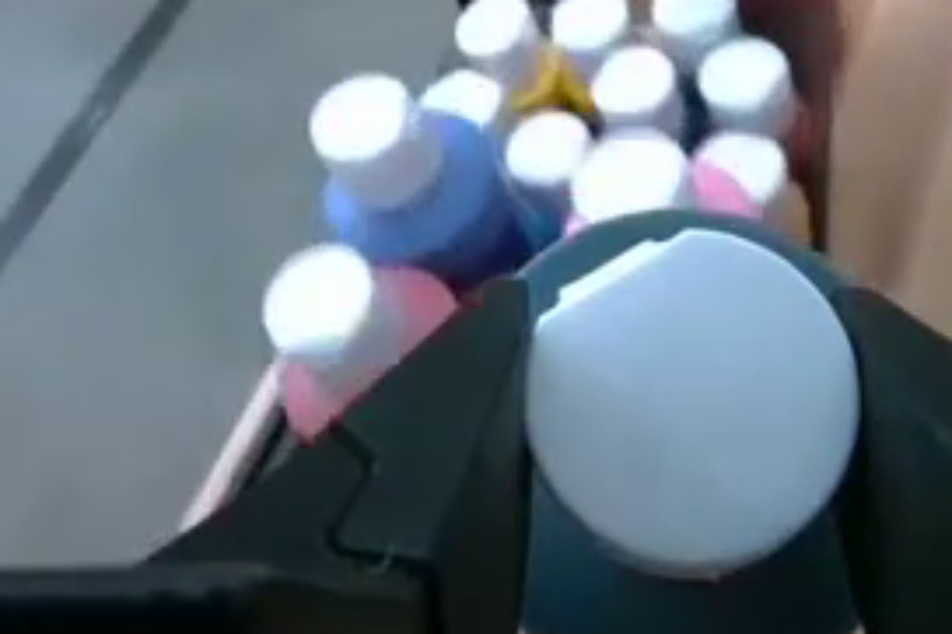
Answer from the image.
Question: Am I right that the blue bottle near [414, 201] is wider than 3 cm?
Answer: yes

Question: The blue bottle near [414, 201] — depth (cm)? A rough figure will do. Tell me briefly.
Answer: The z-distance from the camera to the blue bottle near [414, 201] is 29 cm.

